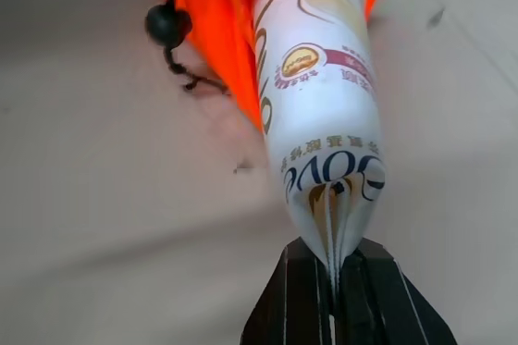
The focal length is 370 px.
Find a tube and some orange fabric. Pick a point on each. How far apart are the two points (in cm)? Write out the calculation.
Tube: pixel (319, 101), depth: about 8.7 cm
Orange fabric: pixel (228, 47), depth: about 15.3 cm
Gap in the image plane: about 5.5 cm
Depth gap = 15.3 - 8.7 = 6.6 cm
Straight-line distance = sqrt(gap in the image plane^2 + depth gap^2) = sqrt(5.5^2 + 6.6^2) = 8.6 cm
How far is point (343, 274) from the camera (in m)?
0.075
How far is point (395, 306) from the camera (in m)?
0.066
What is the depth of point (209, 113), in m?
0.197
